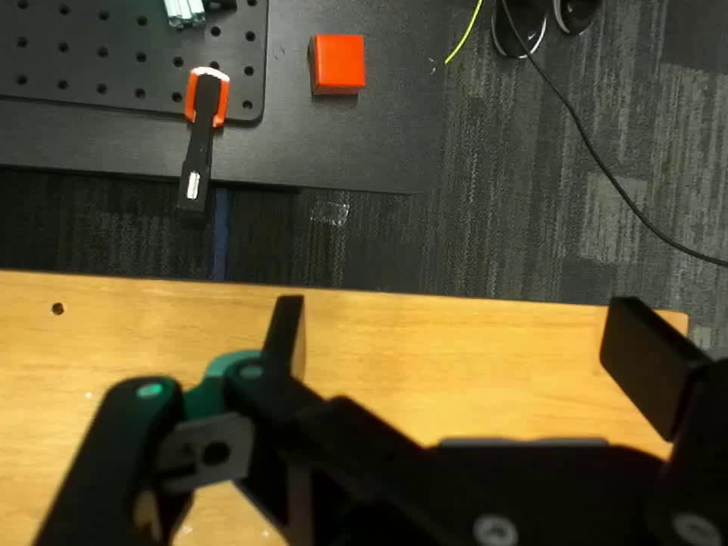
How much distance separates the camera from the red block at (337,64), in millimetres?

427 millimetres

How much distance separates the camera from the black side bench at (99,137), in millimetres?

409 millimetres

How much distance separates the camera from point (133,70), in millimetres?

403 millimetres

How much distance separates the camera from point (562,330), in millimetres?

513 millimetres

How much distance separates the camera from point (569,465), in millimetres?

90 millimetres

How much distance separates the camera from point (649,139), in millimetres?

1459 millimetres

